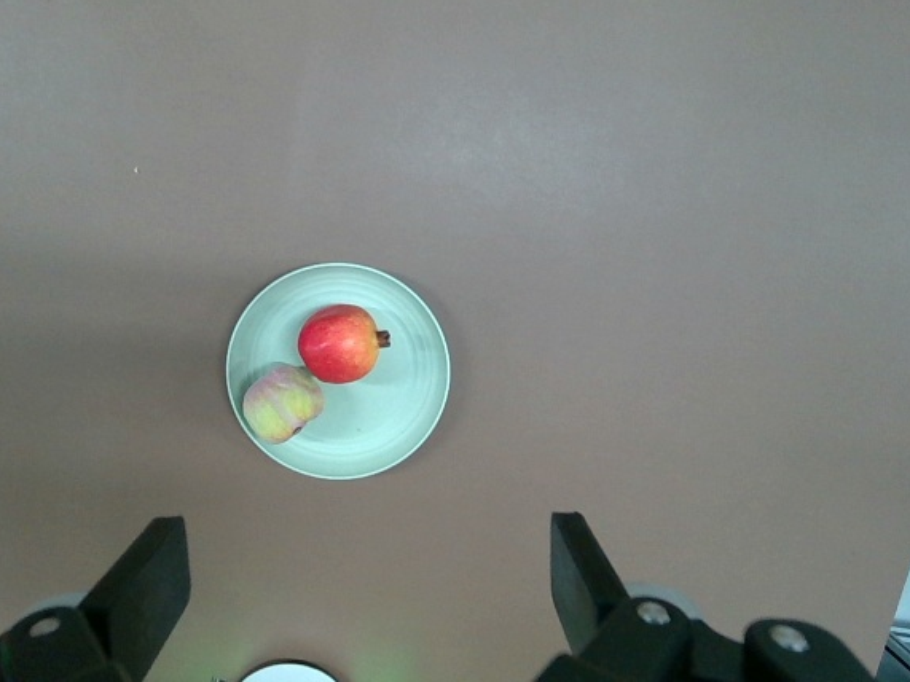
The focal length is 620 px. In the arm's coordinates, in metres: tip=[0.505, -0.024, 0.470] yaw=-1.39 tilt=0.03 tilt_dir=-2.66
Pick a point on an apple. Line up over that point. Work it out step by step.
Apple: at (340, 341)
Where the gripper would land: (390, 294)
Gap right in the image ≈ -0.045 m
Gap up in the image ≈ -0.033 m
Image right, in the arm's axes = (cos(yaw), sin(yaw)) = (cos(-1.39), sin(-1.39)) = (0.180, -0.984)
Image up, in the arm's axes = (-sin(yaw), cos(yaw)) = (0.984, 0.180)
Move = gap right × image right + gap up × image up = -0.045 × (0.180, -0.984) + (-0.033) × (0.984, 0.180) = (-0.041, 0.038) m
New position = tip + move = (0.505, -0.024) + (-0.041, 0.038) = (0.464, 0.014) m
Distance to move = √((-0.041)² + 0.038²) = 0.056 m
Lined up already (within 0.02 m)? 0.056 ≥ 0.02, so no
